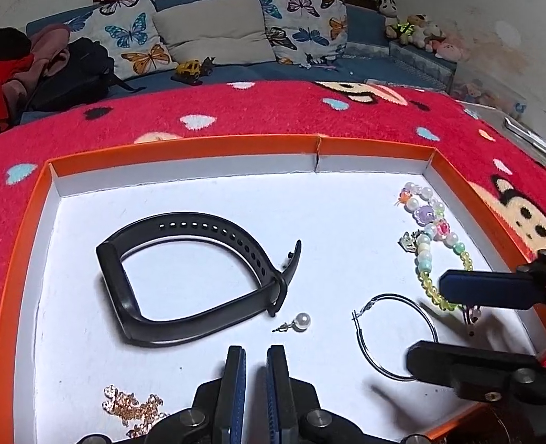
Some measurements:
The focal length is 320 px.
Euclidean distance the black wristband near <183, 273> to the orange-rimmed white tray near <183, 148>	8.5 cm
the orange-rimmed white tray near <183, 148> camera distance	19.7 cm
more remote of the black wristband near <183, 273> and the surface at <310, 168>	The surface at <310, 168>
camera proximity the surface at <44, 318> vs the surface at <121, 11>	The surface at <44, 318>
depth of the surface at <90, 230>	16.7 cm
the pearl stud earring near <301, 322> camera distance	14.8 cm
